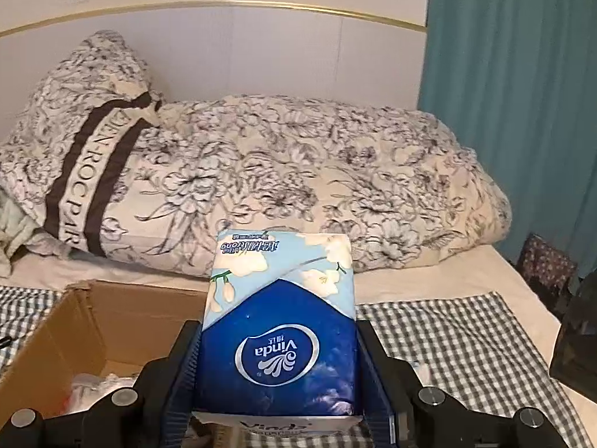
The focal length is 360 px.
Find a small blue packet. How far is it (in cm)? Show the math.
Location: (278, 344)
Opposite edges: (202, 330), (356, 336)
Size in the image = √((356 − 202)² + (336 − 330)²) = 154 px
Real size ≈ 4.9 cm
Distance = focal length × real size ÷ size in the image = 360 × 4.9 ÷ 154 = 11.5 cm
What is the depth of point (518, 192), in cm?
148.5
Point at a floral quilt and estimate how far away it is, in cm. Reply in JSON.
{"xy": [127, 175], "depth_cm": 60.6}
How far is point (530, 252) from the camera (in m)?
1.66
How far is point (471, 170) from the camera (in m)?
0.82
